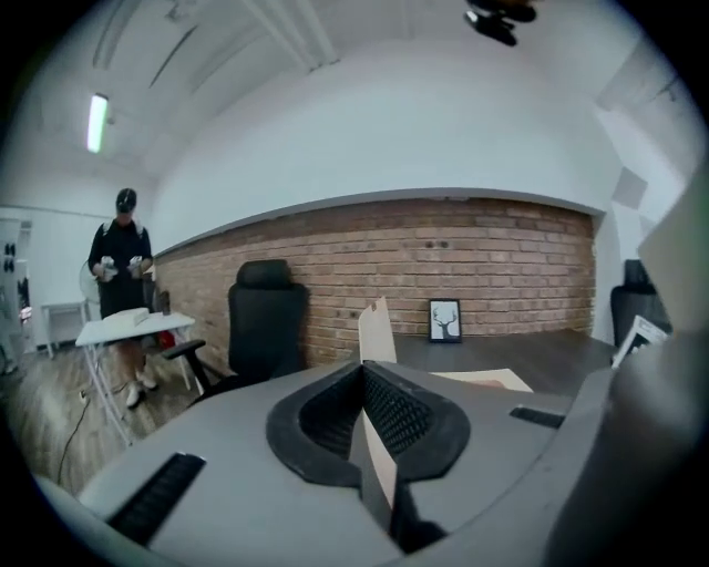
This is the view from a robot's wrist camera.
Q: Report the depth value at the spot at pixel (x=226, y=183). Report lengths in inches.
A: Roughly 40.1 in.
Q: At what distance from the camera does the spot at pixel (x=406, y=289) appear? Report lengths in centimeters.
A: 79.9 cm from the camera.
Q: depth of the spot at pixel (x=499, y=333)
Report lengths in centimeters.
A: Its depth is about 66.3 cm.
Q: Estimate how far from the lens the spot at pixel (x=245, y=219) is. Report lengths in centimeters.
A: I'd estimate 96.8 cm.
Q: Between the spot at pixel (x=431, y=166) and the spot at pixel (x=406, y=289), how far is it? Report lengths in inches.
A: approx 23.0 in
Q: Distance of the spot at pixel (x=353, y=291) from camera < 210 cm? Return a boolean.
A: True
